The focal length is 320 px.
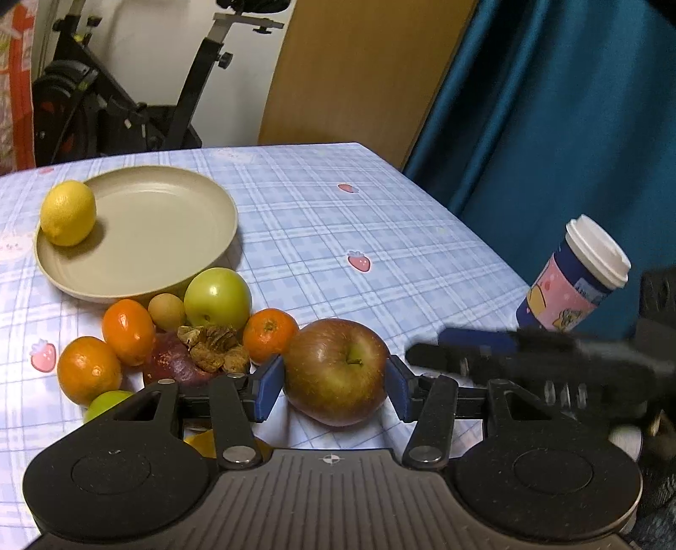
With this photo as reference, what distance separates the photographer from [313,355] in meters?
0.15

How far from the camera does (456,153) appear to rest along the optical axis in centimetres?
57.0

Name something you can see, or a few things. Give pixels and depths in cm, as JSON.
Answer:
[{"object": "white lid", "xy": [597, 251], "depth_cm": 21.2}, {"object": "counter", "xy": [380, 220], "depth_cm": 38.8}, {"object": "small orange mandarin", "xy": [271, 336], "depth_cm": 18.8}, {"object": "shallow round beige plate", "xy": [169, 237], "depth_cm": 25.1}, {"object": "large round red-and-green apple", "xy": [337, 371], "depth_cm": 14.3}, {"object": "smooth green apple", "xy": [218, 298], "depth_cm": 18.3}]

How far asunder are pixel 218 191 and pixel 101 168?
19.7 cm

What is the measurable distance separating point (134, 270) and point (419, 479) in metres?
0.24

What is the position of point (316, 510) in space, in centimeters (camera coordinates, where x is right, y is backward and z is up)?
(-0.3, -4.3, -3.8)

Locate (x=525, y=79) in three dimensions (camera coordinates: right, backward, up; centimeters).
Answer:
(33.0, -37.6, 34.6)

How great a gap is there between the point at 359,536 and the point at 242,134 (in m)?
1.32

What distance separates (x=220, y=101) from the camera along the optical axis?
1020 mm

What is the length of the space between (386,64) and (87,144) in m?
1.00

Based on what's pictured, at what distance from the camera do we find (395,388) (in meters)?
0.12

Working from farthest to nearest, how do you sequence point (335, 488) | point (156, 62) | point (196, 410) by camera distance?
point (156, 62) > point (196, 410) > point (335, 488)

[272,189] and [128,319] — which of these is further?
[272,189]

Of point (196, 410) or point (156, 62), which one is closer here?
point (196, 410)

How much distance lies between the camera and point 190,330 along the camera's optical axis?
0.14m

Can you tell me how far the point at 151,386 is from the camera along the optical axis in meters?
0.09

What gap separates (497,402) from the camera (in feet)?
0.25

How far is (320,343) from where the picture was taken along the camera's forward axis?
0.15 meters
